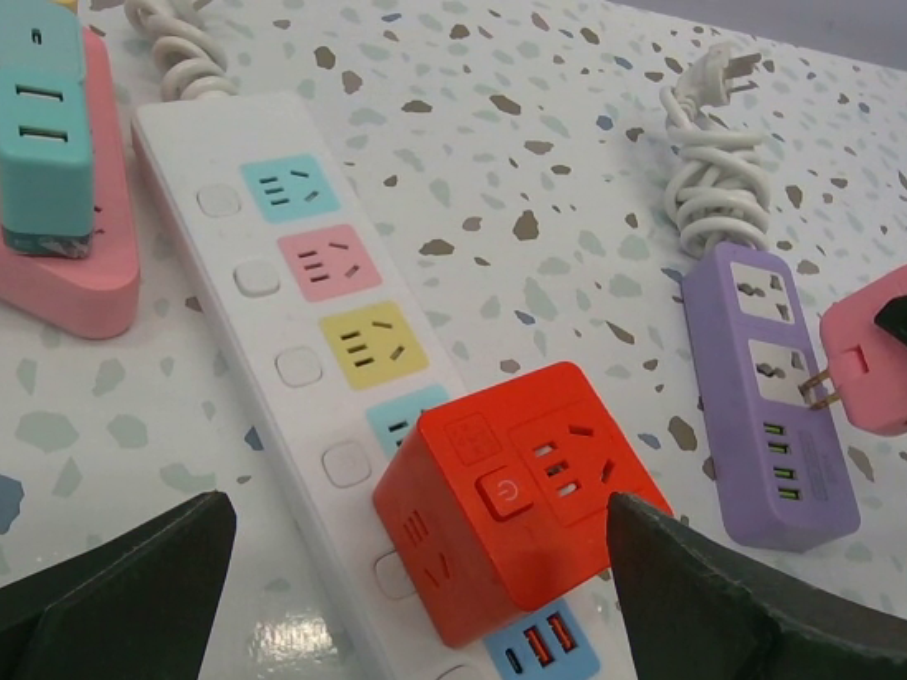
Cropping slivers off the image's lower edge, which object is lost sooner, the red cube adapter at pixel (501,495) or the plug?
Answer:
The red cube adapter.
After rotating the image a quarter turn to the left, would the teal adapter at pixel (43,124) sit below or above the plug?
Answer:
Below.
Treated as a south-up map, would the plug lie to the north of the red cube adapter at pixel (501,495)?
Answer:
No.
Sorting detections by x ascending, would the plug come before or after an object sitting exactly at the image centre?
Answer:
After.
Would a hand coming straight in from the right edge of the frame pass the red cube adapter at pixel (501,495)'s horizontal position before reaching the purple power strip at pixel (774,413)'s?
Answer:
No.
Starting at the purple power strip at pixel (774,413) in the picture, which horizontal direction leads away from the teal adapter at pixel (43,124), right or left?
Answer:
Right.
